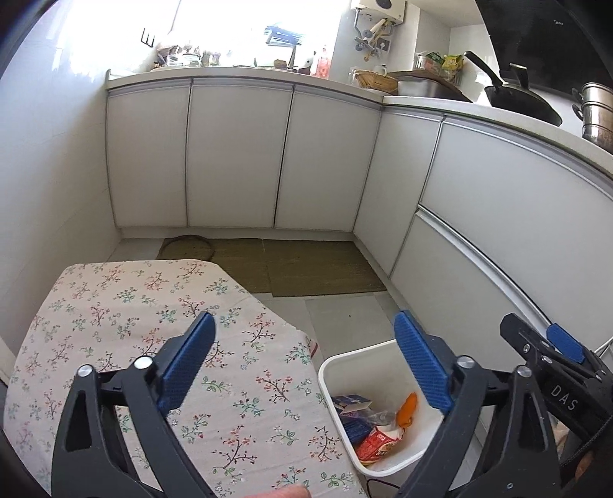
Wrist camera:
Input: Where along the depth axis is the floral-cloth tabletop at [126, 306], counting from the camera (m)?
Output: 0.341 meters.
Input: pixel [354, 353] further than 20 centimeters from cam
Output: yes
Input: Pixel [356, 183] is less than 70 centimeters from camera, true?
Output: no
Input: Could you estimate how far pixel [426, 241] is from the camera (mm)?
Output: 688 millimeters from the camera.
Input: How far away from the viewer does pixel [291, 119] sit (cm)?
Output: Somewhere near 82.5 centimeters.
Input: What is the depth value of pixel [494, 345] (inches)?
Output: Looks like 16.1 inches.
